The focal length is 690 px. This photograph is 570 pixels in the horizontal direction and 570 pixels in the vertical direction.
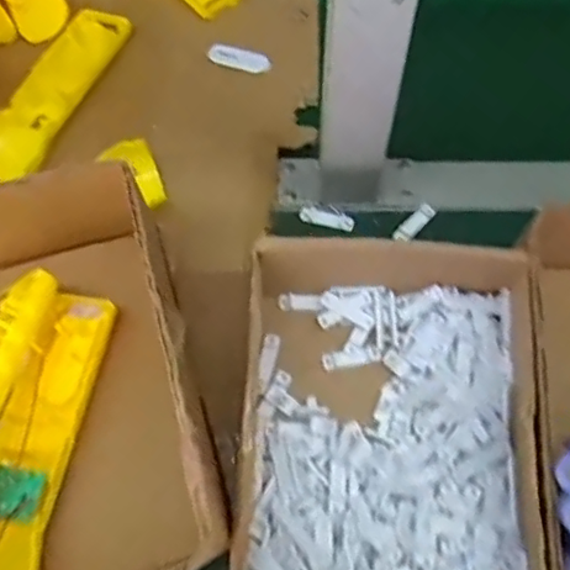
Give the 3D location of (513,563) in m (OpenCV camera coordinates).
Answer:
(0.121, 0.146, 0.371)

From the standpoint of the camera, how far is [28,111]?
19.41 inches

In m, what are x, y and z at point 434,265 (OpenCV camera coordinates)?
(0.093, -0.012, 0.422)

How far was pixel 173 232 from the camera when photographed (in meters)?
0.473

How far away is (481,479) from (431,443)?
0.111 feet

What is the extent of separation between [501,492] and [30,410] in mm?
266

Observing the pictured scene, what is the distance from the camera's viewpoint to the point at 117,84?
1.722 ft

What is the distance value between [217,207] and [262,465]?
18.3cm

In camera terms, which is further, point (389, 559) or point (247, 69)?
point (247, 69)

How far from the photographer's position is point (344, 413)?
450 mm

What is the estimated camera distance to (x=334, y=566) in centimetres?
37.6

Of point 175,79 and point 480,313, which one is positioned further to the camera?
point 175,79

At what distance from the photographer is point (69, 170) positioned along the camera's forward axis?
0.388 meters

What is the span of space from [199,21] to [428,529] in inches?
16.10

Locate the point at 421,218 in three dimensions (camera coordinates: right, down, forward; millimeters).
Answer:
(97, -47, 484)

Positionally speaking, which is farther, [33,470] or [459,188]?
[459,188]

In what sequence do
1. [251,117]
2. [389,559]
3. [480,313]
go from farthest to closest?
1. [251,117]
2. [480,313]
3. [389,559]

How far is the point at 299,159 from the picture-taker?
0.500 m

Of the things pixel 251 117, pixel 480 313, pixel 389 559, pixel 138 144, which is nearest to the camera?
pixel 389 559

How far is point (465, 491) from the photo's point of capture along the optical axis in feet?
1.294

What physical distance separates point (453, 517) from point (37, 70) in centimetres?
41.0

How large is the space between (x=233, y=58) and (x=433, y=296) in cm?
25.0

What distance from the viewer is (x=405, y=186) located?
1.618 feet
